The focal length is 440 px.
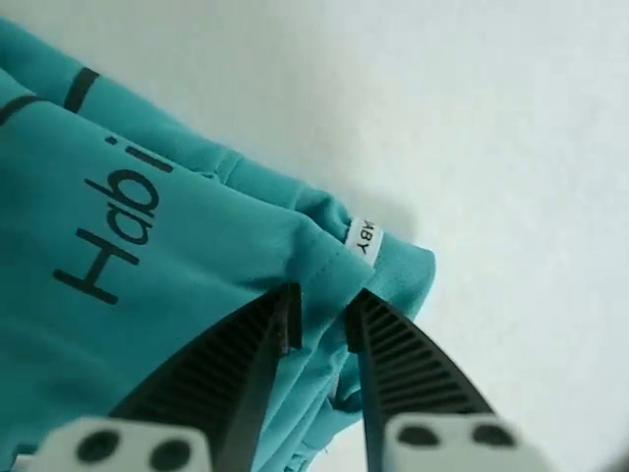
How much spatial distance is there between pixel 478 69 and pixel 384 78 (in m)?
0.027

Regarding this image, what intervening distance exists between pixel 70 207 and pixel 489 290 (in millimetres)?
132

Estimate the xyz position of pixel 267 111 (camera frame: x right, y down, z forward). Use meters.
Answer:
(-0.017, -0.037, 0.132)

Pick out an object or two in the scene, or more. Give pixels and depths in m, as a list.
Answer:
- teal shirt [147,247]: 0.127 m

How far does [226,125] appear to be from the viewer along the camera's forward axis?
0.435 feet

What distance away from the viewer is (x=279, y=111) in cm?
13.2

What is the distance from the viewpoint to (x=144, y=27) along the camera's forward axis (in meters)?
0.124

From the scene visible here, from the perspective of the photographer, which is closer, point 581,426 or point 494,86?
point 494,86

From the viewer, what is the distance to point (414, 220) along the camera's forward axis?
0.143 meters

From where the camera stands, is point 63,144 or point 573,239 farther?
point 573,239

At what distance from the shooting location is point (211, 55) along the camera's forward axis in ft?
0.415

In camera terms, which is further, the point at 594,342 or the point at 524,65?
the point at 594,342

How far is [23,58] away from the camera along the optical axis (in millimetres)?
121

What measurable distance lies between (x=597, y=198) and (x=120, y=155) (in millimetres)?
143

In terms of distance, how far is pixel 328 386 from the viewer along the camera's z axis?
14.1 centimetres

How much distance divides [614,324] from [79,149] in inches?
7.02

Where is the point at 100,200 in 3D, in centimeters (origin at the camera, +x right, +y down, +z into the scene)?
(-6.1, -1.0, 12.2)

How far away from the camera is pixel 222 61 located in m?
0.127
